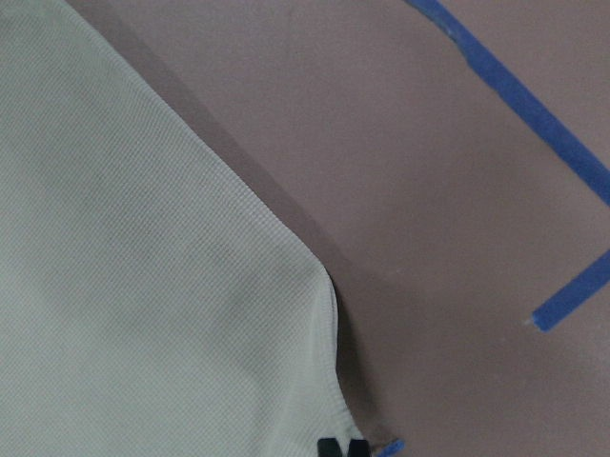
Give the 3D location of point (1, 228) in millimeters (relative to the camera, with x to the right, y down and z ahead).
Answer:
(-163, 1, 235)

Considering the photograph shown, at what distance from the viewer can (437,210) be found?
0.20 m

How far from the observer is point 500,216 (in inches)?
7.53

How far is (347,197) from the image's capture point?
0.20 metres

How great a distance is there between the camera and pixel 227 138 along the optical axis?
0.694 feet

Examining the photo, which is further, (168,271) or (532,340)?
(168,271)

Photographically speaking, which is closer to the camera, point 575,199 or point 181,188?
point 575,199

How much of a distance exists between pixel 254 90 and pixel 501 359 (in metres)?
0.17

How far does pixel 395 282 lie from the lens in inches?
7.89

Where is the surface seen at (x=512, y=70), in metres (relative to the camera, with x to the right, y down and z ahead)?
(0.088, -0.067, 0.188)

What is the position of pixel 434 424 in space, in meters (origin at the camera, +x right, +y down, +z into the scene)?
(0.058, 0.090, 0.200)

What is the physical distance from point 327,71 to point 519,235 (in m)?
0.11

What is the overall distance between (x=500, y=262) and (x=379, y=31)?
0.12 meters

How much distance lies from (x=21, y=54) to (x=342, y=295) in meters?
0.21

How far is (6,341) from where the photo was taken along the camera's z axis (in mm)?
237

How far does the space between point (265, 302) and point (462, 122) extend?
4.76 inches

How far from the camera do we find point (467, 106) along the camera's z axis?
0.629 ft

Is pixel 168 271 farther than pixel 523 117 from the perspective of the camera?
Yes

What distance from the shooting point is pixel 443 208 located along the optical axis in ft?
0.64

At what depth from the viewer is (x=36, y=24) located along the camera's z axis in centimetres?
22.7

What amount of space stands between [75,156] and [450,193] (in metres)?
0.19
